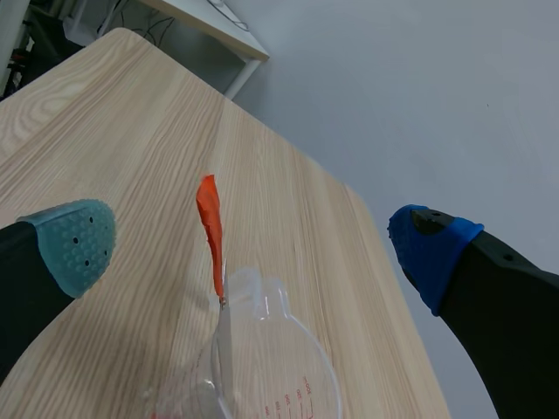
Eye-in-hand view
is the camera less than 110 centimeters away from the spot at column 288, row 196
Options: Yes | No
-> Yes
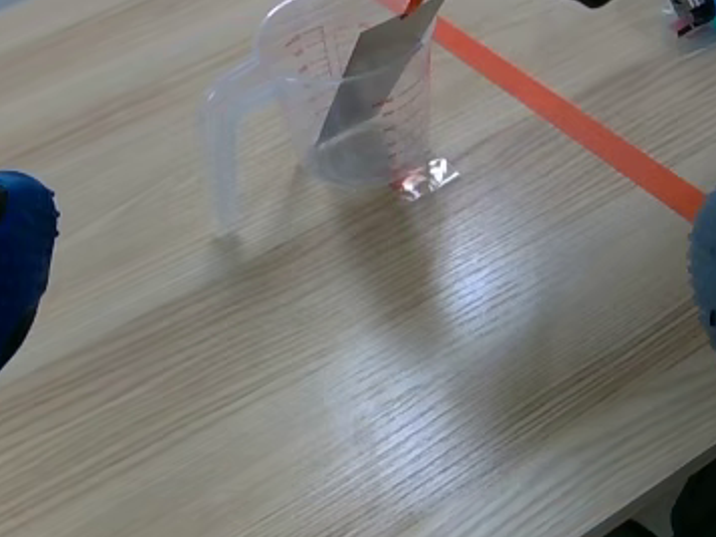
is the camera less than 80 centimeters away from the spot at column 129, row 145
Options: No | Yes
-> Yes
